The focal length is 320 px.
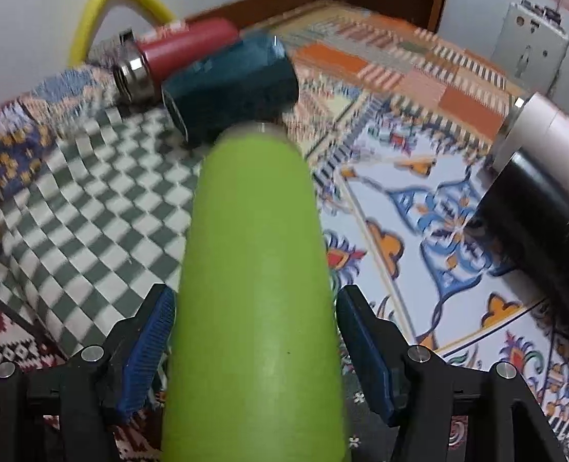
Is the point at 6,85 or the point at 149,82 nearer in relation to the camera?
the point at 149,82

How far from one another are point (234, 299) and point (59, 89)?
52.6cm

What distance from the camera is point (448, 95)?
2.254ft

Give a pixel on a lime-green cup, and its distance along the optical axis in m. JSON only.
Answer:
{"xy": [258, 285], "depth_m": 0.101}

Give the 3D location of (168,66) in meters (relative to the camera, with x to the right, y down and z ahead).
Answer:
(-0.098, -0.142, 0.235)

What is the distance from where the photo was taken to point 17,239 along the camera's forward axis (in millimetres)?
158

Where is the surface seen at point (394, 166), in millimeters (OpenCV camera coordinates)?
(86, -49, 233)

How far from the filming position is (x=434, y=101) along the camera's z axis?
0.656 meters

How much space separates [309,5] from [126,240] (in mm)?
1241

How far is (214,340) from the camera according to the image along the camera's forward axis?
0.293ft

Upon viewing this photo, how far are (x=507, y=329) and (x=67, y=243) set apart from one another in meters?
0.283

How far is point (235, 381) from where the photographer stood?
7.9 centimetres

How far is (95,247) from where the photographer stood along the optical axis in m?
0.168

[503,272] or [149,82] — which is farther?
[149,82]

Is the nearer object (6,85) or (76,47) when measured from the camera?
(6,85)

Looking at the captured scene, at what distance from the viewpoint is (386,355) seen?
8.0 cm

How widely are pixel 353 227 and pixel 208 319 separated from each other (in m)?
0.124

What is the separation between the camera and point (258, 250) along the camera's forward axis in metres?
0.109
